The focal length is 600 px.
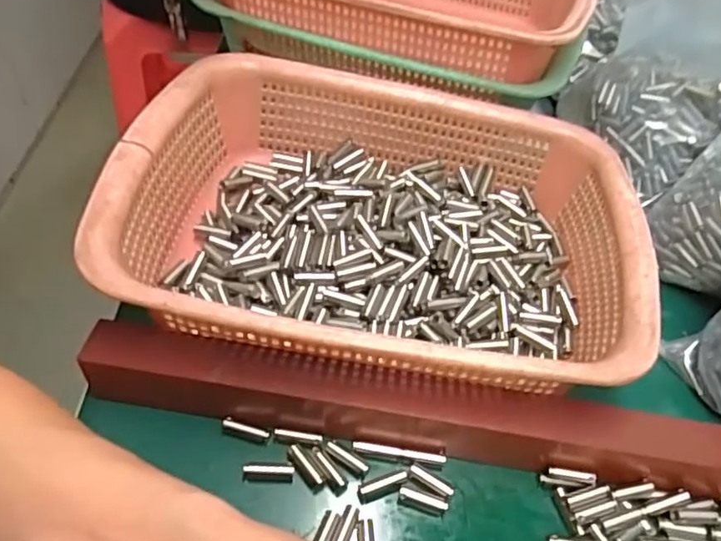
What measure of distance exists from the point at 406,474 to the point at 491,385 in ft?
0.208

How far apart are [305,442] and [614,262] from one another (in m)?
0.204

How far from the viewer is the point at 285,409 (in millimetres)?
321

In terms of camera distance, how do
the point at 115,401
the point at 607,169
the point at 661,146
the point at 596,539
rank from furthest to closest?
the point at 661,146
the point at 607,169
the point at 115,401
the point at 596,539

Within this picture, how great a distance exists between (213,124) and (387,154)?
0.122 m

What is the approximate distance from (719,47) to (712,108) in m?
0.042

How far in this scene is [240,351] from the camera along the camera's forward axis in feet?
1.023

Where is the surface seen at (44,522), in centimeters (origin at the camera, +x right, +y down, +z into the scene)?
(-12.1, 9.7, 24.2)

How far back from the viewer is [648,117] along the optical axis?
424 millimetres

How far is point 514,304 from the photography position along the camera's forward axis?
36.2 cm

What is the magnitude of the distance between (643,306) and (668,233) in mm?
124

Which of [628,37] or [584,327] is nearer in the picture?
[584,327]

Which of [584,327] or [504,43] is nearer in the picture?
[584,327]

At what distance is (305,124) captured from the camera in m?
0.434

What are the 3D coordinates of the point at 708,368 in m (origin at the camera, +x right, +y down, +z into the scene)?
(0.206, 0.058, 0.341)

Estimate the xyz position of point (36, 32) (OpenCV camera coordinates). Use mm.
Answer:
(-645, -475, 1274)

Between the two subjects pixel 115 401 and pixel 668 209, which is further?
pixel 668 209

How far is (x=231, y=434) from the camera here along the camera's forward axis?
12.57 inches

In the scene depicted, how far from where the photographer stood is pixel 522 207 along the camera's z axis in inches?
17.14

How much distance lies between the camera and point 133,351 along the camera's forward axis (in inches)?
12.04

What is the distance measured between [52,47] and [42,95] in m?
0.142

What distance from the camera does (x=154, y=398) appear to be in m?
0.326

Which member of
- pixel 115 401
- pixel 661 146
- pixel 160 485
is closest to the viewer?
pixel 160 485
